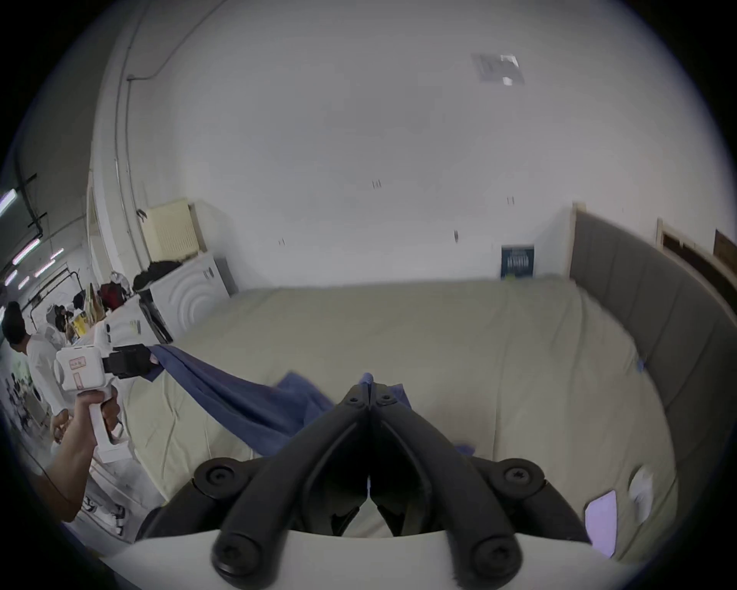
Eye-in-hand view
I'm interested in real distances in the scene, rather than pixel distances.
What is the direct line distance between the point at (487, 126) and the point at (256, 163)?
1267 millimeters
What is the direct line distance between the point at (216, 149) and the point at (444, 158)?
1563 millimeters
What is the direct line distance between the point at (493, 307) and the point at (497, 262)?
301 millimeters
Along the viewing direction, how far away is the point at (216, 149)?
1102 millimeters
What's the depth to the point at (444, 158)?
773 millimeters
Give me the depth of the point at (497, 262).
897 millimeters
